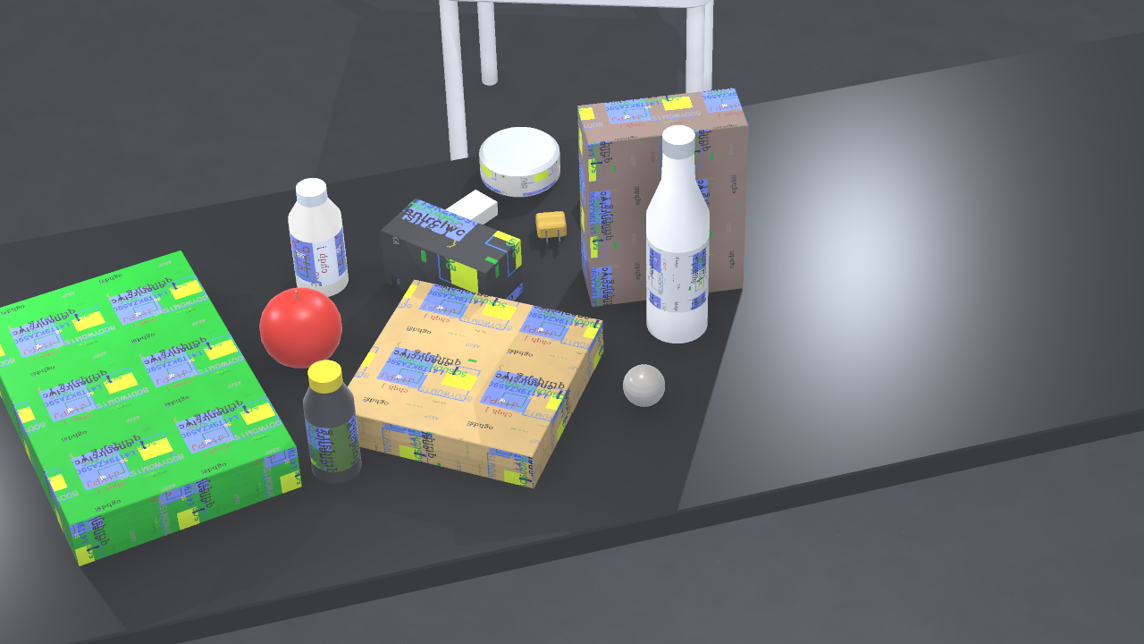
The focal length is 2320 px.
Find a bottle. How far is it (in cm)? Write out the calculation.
Pixel: (331, 425)
Endpoints: (306, 424), (356, 418)
Size in pixels = sqrt((356 - 306)^2 + (424 - 418)^2) = 50 px
True size: about 4.5 cm
Depth = focal length * true size / size in pixels = 2320 * 4.5 / 50 = 208.8 cm
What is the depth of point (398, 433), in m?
2.136
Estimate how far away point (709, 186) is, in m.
2.231
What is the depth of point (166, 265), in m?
2.291
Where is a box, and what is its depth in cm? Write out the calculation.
Pixel: (474, 382)
Endpoints: (367, 356), (574, 406)
Size in pixels = sqrt((574 - 367)^2 + (406 - 356)^2) = 213 px
True size: about 20.4 cm
Depth = focal length * true size / size in pixels = 2320 * 20.4 / 213 = 222.2 cm
